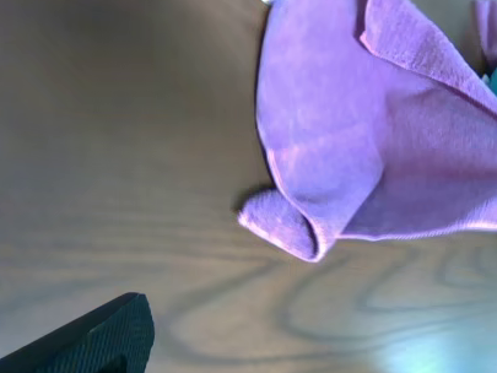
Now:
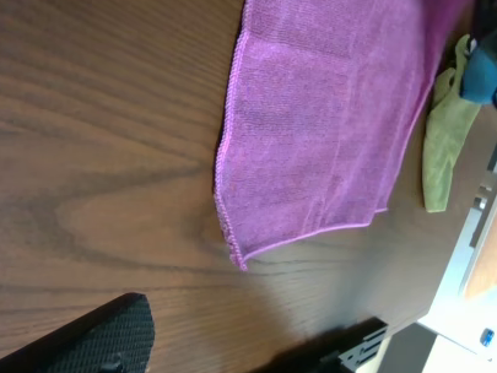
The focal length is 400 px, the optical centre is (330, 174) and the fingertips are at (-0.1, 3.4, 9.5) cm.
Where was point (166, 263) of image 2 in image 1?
[266, 355]
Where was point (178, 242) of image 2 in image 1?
[271, 333]
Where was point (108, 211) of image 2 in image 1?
[206, 319]
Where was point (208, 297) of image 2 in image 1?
out of view
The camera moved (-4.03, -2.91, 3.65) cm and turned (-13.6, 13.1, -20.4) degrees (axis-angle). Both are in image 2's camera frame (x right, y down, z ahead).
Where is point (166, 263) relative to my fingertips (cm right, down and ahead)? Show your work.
Same point in image 1: (266, 355)
Lens distortion: small
Without the rotation = (266, 355) rotated by (13.6, -13.1, 20.4) degrees = (132, 212)
Parallax in y = 212 - 263 = -51 px
Pixels from centre = 212 - 174 = 38 px
Depth = (focal length · move down - pixels from centre · move ahead) / parallax = (400 · (-2.91) - 38 · 3.65) / (-51) = (-1164 - 138.7) / (-51) = -1302.7 / (-51) = 25.5 cm
Right of the camera = (x - centre x) · depth / focal length = (166 - 330) · 25.5 / 400 = -10.5 cm
Down from the camera = (y - centre y) · depth / focal length = (263 - 174) · 25.5 / 400 = 5.7 cm
Offset = (right, down, depth) - fingertips = (-10.5, 5.7, 25.5) - (-0.1, 3.4, 9.5) = (-10.4, 2.3, 16.0) cm
Is that point where the fingertips would close? no
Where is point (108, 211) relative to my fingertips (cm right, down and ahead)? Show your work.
Same point in image 1: (206, 319)
Lens distortion: small
Without the rotation = (206, 319) rotated by (13.6, -13.1, 20.4) degrees = (75, 159)
Parallax in y = 159 - 211 = -52 px
Pixels from centre = 159 - 174 = -15 px
Depth = (focal length · move down - pixels from centre · move ahead) / parallax = (400 · (-2.91) - (-15) · 3.65) / (-52) = (-1164 - (-54.75)) / (-52) = -1109.25 / (-52) = 21.3 cm
Right of the camera = (x - centre x) · depth / focal length = (108 - 330) · 21.3 / 400 = -11.8 cm
Down from the camera = (y - centre y) · depth / focal length = (211 - 174) · 21.3 / 400 = 2.0 cm
Offset = (right, down, depth) - fingertips = (-11.8, 2.0, 21.3) - (-0.1, 3.4, 9.5) = (-11.7, -1.4, 11.8) cm
Is that point where the fingertips would close? no
